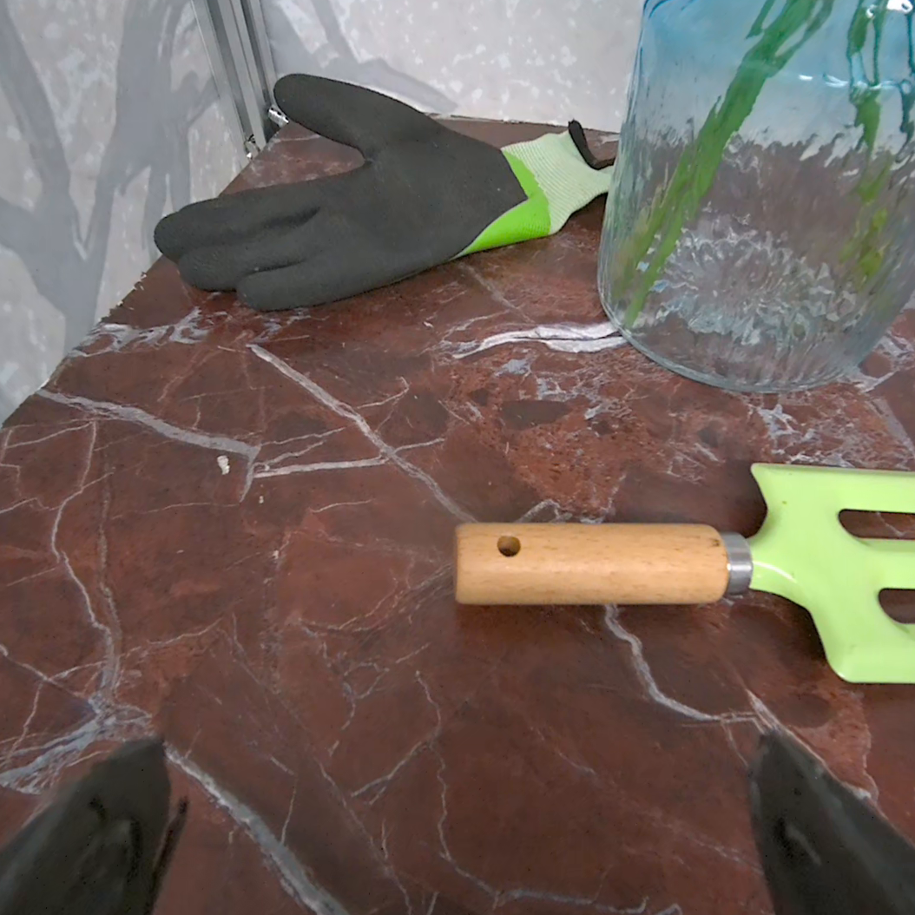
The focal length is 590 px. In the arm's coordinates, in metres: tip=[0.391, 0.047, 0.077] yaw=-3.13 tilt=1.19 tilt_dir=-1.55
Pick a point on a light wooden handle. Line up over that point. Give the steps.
Light wooden handle: pixel (606, 566)
Spot straight below the gripper: (462, 845)
Gap right in the picture: about 0.043 m
Gap up in the picture: about 0.060 m
Picture right, in the arm's axes = (cos(yaw), sin(yaw)) = (cos(-3.13), sin(-3.13)) = (-1.000, -0.012)
Picture up, in the arm's axes = (-sin(yaw), cos(yaw)) = (0.012, -1.000)
Move = gap right * picture right + gap up * picture up = 0.043 * (-1.000, -0.012) + 0.060 * (0.012, -1.000) = (-0.042, -0.061) m
Goal = tip + move = (0.391, 0.047) + (-0.042, -0.061) = (0.349, -0.014) m
Length of the move = sqrt((-0.042)^2 + (-0.061)^2) = 0.074 m
Lined up to begin with (within 0.02 m)? 0.074 >= 0.02, so no
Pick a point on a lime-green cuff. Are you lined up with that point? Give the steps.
Lime-green cuff: pixel (517, 224)
Spot straight below the gripper: (462, 845)
Gap right in the picture: about 0.032 m
Gap up in the picture: about 0.245 m
Picture right, in the arm's axes = (cos(yaw), sin(yaw)) = (cos(-3.13), sin(-3.13)) = (-1.000, -0.012)
Picture up, in the arm's axes = (-sin(yaw), cos(yaw)) = (0.012, -1.000)
Move = gap right * picture right + gap up * picture up = 0.032 * (-1.000, -0.012) + 0.245 * (0.012, -1.000) = (-0.029, -0.245) m
Goal = tip + move = (0.391, 0.047) + (-0.029, -0.245) = (0.362, -0.198) m
Length of the move = sqrt((-0.029)^2 + (-0.245)^2) = 0.247 m
Lined up (within 0.02 m)? 0.247 >= 0.02, so no
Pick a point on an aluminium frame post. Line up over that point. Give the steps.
Aluminium frame post: pixel (228, 17)
Spot straight below the gripper: (462, 845)
Gap right in the picture: about -0.145 m
Gap up in the picture: about 0.418 m
Picture right, in the arm's axes = (cos(yaw), sin(yaw)) = (cos(-3.13), sin(-3.13)) = (-1.000, -0.012)
Picture up, in the arm's axes = (-sin(yaw), cos(yaw)) = (0.012, -1.000)
Move = gap right * picture right + gap up * picture up = -0.145 * (-1.000, -0.012) + 0.418 * (0.012, -1.000) = (0.150, -0.416) m
Goal = tip + move = (0.391, 0.047) + (0.150, -0.416) = (0.541, -0.369) m
Length of the move = sqrt(0.150^2 + (-0.416)^2) = 0.442 m
Lined up to begin with (within 0.02 m)? 0.442 >= 0.02, so no
